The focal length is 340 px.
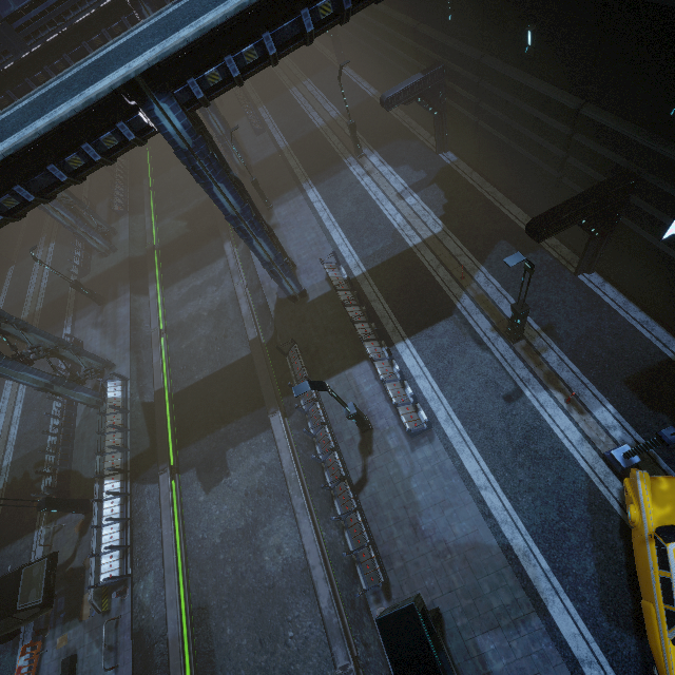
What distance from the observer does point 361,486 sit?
1386cm

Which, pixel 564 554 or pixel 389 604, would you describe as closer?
pixel 564 554

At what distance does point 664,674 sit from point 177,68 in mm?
20705

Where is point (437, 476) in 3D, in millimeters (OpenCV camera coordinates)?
(3885, 5406, 13156)

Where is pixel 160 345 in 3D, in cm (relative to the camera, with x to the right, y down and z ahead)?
(-1173, 53, 2241)

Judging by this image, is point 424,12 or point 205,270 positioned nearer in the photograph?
point 424,12

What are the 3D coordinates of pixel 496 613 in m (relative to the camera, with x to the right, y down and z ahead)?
(5.07, 8.81, 10.78)

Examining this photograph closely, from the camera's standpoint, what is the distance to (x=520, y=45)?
1305cm

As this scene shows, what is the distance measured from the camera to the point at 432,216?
64.1ft

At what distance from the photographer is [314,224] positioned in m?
22.5

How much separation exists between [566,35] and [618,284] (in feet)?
30.9

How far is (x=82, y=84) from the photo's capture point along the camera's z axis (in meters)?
10.5

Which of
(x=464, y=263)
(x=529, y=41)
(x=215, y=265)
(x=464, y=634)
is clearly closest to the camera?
(x=464, y=634)

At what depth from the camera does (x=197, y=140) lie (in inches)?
463

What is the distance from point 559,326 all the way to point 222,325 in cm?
1890

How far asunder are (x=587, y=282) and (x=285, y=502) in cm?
1682

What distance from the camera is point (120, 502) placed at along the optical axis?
16.8 meters

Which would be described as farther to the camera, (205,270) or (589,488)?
(205,270)

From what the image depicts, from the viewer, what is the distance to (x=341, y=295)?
18000mm

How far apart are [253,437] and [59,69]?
24.1 metres

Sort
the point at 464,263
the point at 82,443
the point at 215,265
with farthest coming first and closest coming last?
the point at 215,265
the point at 82,443
the point at 464,263

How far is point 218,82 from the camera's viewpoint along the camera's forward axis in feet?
36.0

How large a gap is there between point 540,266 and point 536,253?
79 centimetres
